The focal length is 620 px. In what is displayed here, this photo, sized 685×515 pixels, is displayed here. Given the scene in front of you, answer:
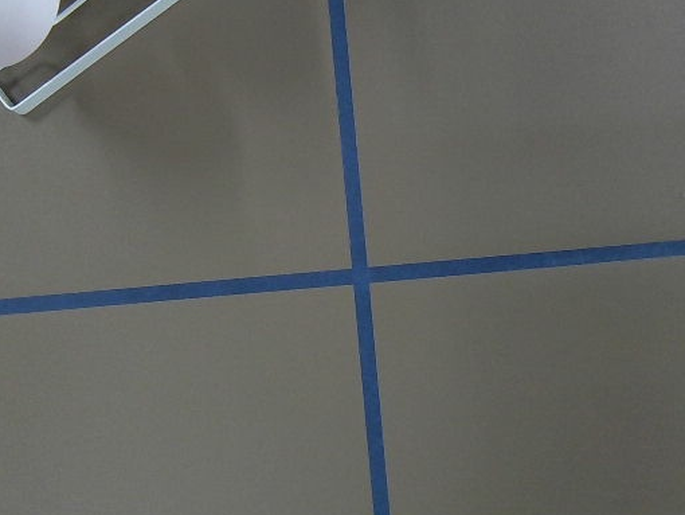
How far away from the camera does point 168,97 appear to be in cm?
38.9

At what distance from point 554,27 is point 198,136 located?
9.26 inches

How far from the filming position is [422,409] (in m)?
0.393

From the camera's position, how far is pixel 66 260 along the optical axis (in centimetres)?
38.8

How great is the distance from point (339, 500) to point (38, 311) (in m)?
0.222

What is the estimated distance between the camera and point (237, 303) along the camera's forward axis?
390mm

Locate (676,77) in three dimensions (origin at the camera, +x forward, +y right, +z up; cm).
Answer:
(39.7, 21.0, 11.4)

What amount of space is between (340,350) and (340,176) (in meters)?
0.108

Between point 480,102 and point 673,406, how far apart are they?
0.733 feet

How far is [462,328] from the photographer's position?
394mm

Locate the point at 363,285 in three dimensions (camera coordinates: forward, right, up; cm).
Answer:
(39.2, 1.3, -1.8)

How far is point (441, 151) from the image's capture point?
1.291ft

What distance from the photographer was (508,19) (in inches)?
15.54

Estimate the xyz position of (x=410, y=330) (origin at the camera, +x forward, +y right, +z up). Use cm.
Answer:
(39.3, 4.2, -4.5)

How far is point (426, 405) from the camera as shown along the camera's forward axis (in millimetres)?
393

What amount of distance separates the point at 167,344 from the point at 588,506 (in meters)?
0.279

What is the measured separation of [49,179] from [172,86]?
98 mm

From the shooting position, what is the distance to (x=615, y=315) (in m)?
0.396
